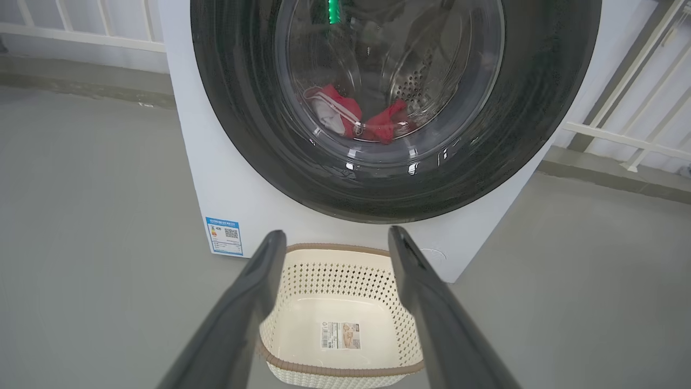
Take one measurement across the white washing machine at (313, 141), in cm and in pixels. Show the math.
True span ≈ 52.3 cm
Edge pixels: (184, 141), (550, 141)
Apparent span = 550 - 184 = 366 px
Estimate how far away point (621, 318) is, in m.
0.628
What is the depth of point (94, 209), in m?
0.624
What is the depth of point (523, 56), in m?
0.301
